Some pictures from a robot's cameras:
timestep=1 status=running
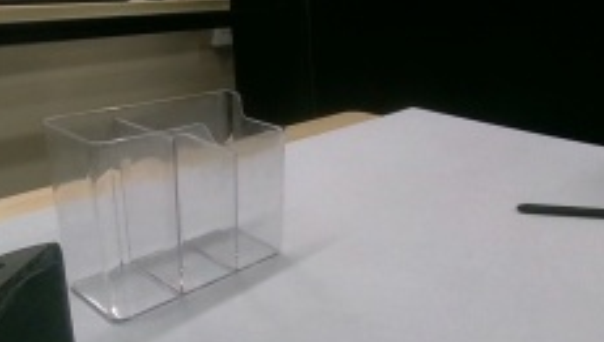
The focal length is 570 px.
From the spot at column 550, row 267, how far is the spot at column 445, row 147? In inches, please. About 10.4 inches
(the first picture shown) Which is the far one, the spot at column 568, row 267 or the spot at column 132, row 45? The spot at column 132, row 45
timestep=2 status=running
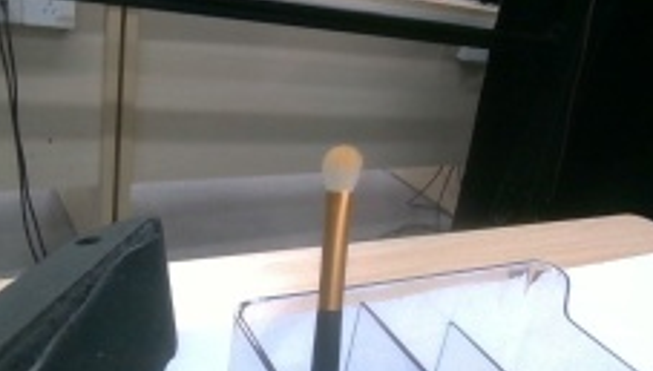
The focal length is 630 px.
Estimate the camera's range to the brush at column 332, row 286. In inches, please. About 7.4 inches
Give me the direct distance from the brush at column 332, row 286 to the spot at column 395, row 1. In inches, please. About 59.9 inches
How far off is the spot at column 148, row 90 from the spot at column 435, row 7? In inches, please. About 30.2 inches
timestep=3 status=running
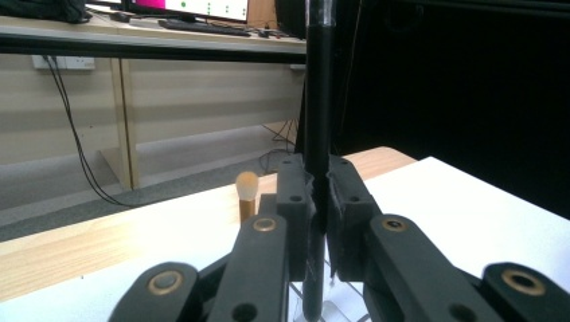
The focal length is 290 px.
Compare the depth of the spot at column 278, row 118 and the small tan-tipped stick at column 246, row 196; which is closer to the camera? The small tan-tipped stick at column 246, row 196
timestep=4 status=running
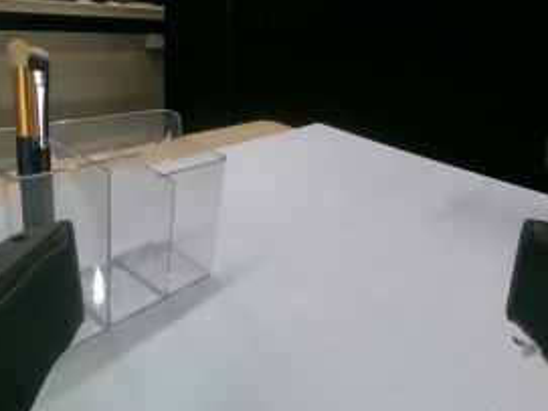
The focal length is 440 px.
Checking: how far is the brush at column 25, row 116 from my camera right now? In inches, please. About 8.3 inches
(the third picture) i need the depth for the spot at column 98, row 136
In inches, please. About 47.6 inches
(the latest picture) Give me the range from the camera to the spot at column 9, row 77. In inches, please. About 53.9 inches
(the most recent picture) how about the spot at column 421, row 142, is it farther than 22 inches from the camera Yes
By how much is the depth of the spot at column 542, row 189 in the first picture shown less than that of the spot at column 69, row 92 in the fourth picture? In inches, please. 41.8 inches
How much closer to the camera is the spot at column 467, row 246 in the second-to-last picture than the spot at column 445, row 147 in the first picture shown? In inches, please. 10.6 inches
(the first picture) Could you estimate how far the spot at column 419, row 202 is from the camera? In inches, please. About 18.8 inches
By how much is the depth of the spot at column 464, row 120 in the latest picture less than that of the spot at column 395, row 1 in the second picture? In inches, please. 17.6 inches
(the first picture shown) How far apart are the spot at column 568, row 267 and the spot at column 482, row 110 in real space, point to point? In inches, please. About 42.7 inches
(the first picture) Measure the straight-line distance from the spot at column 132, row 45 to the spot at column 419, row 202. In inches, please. About 58.0 inches
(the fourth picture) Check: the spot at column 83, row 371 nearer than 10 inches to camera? Yes
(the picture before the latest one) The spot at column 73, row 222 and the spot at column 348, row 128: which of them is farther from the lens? The spot at column 348, row 128
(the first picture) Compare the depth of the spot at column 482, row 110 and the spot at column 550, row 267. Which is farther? The spot at column 482, row 110
